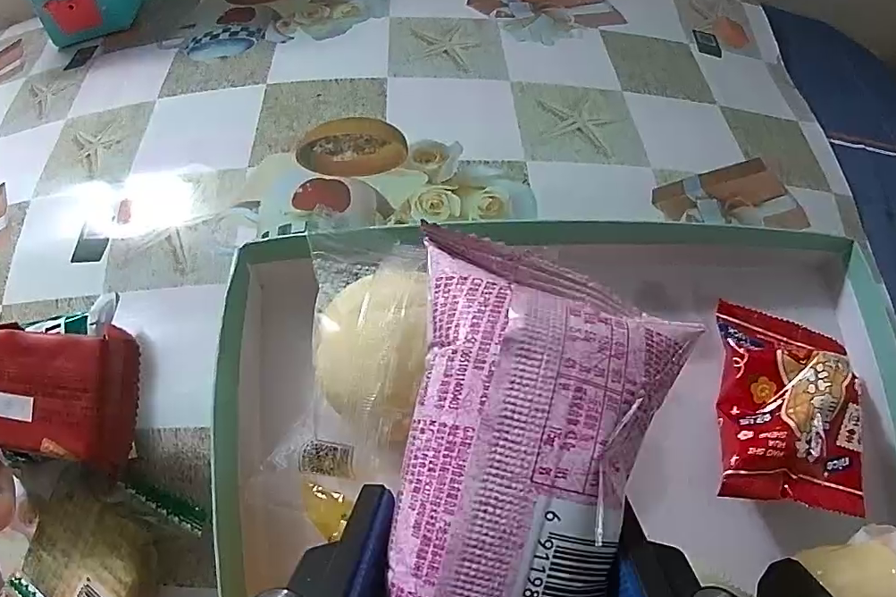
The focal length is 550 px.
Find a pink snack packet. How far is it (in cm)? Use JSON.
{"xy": [547, 380], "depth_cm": 9.3}
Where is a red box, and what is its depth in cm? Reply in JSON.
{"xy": [61, 396], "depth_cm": 13.6}
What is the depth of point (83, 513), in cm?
15.0
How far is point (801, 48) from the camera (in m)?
0.348
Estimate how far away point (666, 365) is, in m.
0.096
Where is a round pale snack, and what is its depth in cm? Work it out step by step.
Position in the image: (368, 348)
Edges: (363, 423), (377, 270)
Span in the image = sqrt((377 - 363)**2 + (423 - 270)**2) = 154 px
Actual span ~ 4.8 cm
Distance = focal length * actual span / span in the image = 550 * 4.8 / 154 = 17.1 cm
